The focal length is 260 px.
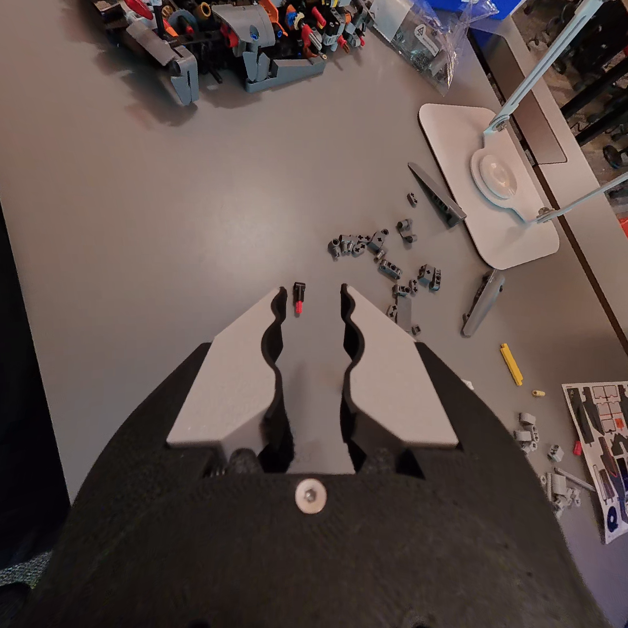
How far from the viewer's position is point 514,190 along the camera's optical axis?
0.34 metres

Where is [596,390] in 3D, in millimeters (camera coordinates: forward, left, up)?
(313, -335, -90)

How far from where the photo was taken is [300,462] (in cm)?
18.2

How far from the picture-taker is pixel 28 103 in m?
0.18

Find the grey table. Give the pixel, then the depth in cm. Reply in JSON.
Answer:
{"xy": [170, 210], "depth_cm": 19.2}

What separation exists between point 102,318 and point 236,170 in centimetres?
15.0

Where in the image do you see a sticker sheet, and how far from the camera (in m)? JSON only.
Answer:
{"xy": [601, 459], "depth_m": 0.283}

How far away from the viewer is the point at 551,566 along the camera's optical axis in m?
0.04

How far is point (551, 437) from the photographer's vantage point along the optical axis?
26.9 cm

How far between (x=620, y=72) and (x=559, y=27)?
2.38 metres

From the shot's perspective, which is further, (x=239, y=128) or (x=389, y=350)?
(x=239, y=128)

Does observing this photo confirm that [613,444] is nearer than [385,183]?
No

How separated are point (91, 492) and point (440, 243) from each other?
314 millimetres

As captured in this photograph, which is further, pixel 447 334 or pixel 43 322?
pixel 447 334

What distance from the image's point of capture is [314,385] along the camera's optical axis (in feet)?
0.65

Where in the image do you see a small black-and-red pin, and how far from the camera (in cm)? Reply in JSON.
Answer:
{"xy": [298, 297], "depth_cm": 20.4}

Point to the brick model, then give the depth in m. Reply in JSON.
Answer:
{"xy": [237, 37], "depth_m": 0.200}

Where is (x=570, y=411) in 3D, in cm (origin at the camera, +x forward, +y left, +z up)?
(28.8, -28.1, -10.7)

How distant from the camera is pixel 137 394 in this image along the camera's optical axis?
0.522 ft

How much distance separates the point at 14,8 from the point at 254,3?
6.77 inches

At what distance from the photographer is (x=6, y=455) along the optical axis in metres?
0.13
